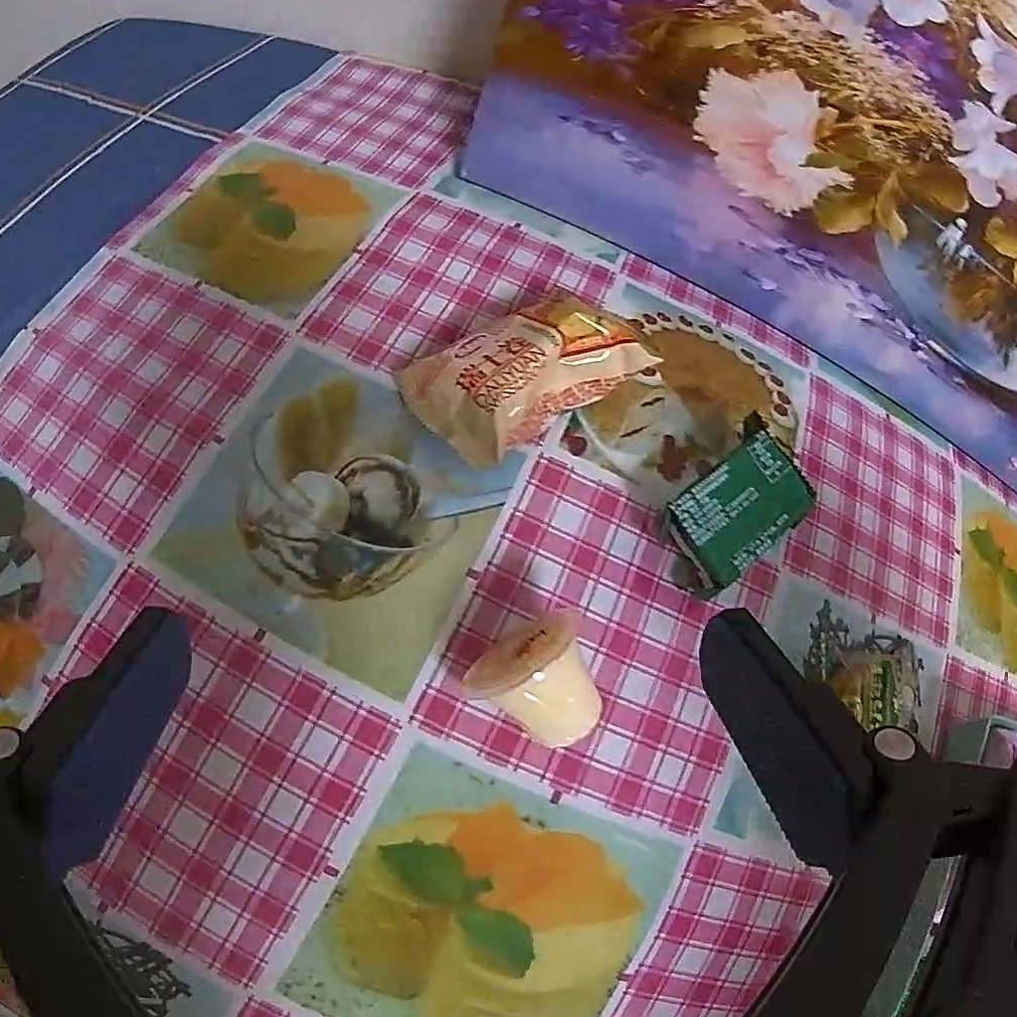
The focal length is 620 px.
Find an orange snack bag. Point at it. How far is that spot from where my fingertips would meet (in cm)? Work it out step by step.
Where the fingertips would meet: pixel (440, 599), depth: about 13.1 cm
Orange snack bag: pixel (496, 388), depth: about 23.0 cm
Ahead = object depth - fingertip depth = 23.0 - 13.1 = 9.9 cm
Right of the fingertips: about 2.1 cm
Down from the fingertips: about -5.3 cm
Total distance = sqrt(ahead^2 + right^2 + down^2) = sqrt(9.9^2 + 2.1^2 + (-5.3)^2) = 11.4 cm
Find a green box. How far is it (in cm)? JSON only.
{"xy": [753, 498], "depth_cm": 23.1}
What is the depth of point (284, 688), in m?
0.205
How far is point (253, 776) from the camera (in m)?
0.187
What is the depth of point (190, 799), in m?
0.180
